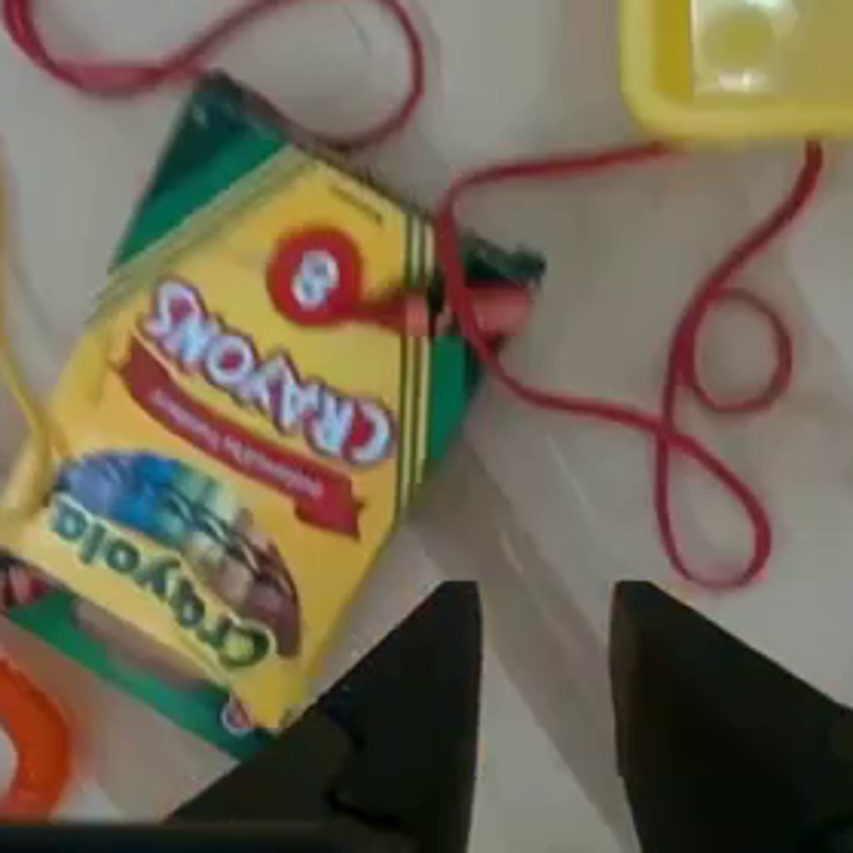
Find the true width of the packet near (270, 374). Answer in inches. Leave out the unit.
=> 2.6
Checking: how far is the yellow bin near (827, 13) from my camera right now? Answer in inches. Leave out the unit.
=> 6.8
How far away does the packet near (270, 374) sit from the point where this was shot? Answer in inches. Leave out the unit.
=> 7.0
